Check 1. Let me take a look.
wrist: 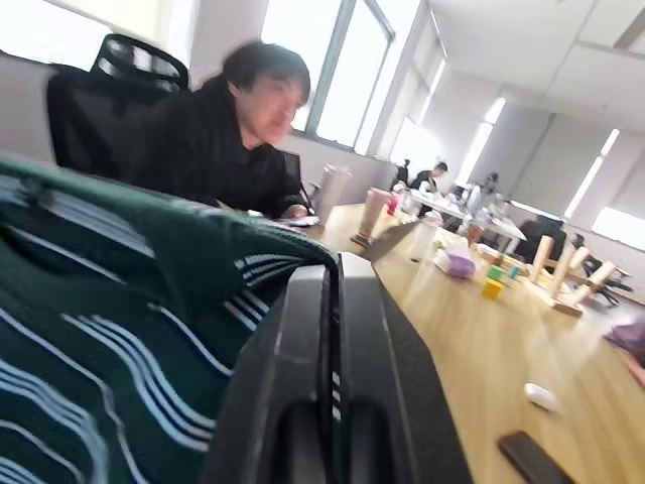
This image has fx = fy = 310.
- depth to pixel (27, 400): 14.1 cm.
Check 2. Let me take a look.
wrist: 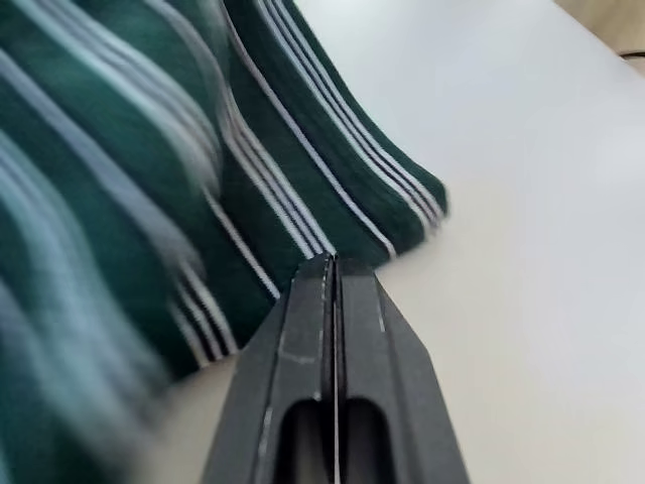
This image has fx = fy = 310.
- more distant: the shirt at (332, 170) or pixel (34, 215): The shirt at (332, 170).
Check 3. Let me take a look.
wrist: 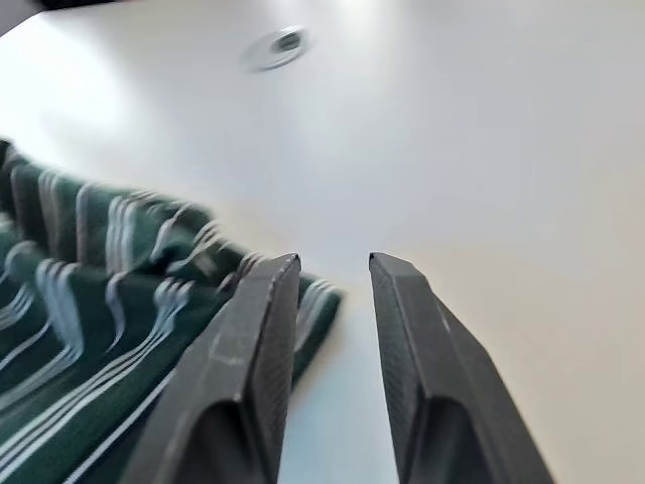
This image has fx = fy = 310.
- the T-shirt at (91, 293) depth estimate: 14.1 cm.
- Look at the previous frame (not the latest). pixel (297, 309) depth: 6.6 cm.
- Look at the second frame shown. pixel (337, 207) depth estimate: 10.9 cm.
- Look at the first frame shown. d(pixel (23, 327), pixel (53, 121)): 103.2 cm.
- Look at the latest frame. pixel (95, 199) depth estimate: 18.1 cm.
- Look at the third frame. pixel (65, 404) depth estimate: 11.8 cm.
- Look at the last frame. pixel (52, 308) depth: 14.6 cm.
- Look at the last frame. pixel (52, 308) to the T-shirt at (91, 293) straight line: 2.4 cm.
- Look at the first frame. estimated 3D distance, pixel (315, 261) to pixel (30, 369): 15.3 cm.
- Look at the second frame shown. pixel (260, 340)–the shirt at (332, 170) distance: 7.5 cm.
